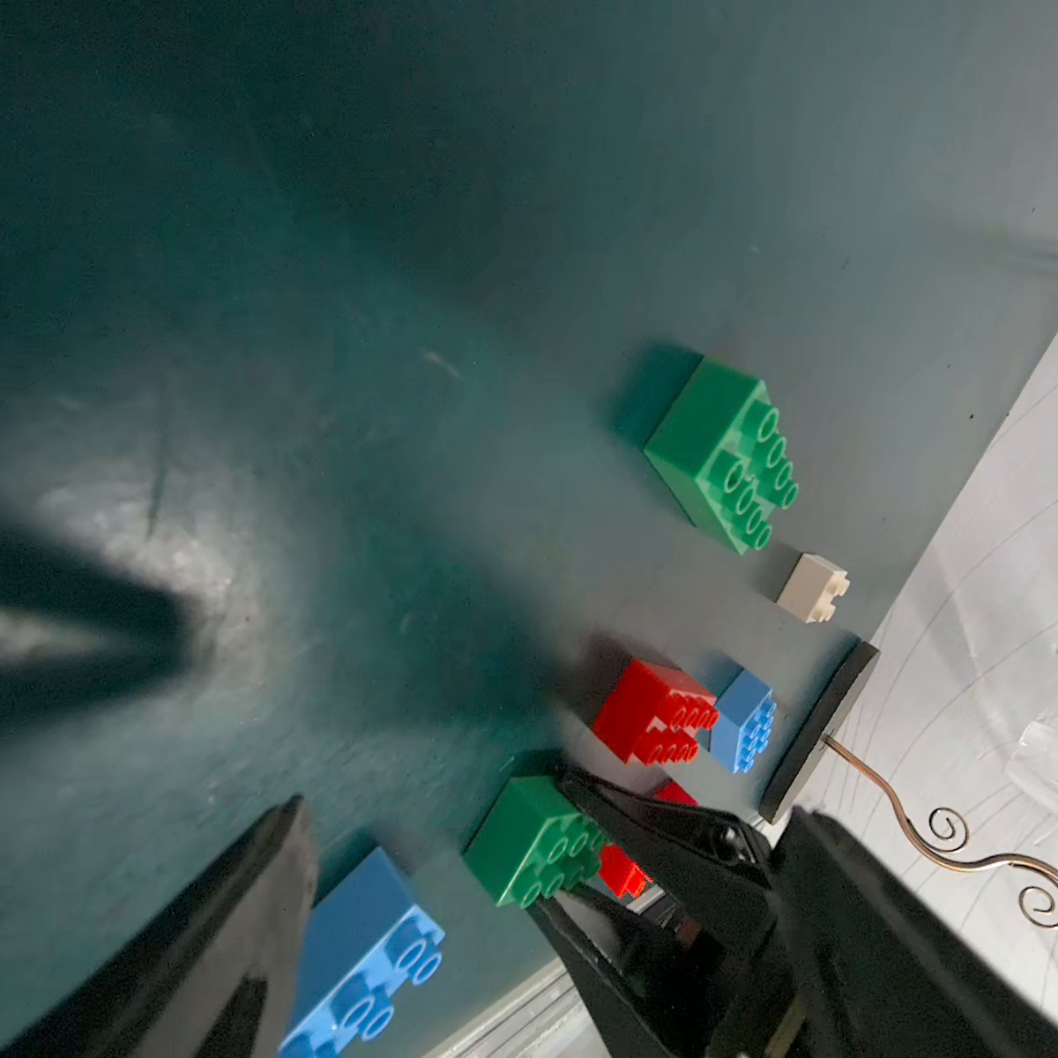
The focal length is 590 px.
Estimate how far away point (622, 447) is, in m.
0.156
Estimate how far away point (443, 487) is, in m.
0.118
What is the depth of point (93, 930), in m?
0.107
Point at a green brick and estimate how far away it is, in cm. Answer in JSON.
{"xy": [532, 853], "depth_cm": 19.6}
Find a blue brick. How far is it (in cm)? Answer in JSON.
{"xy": [744, 703], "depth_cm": 33.4}
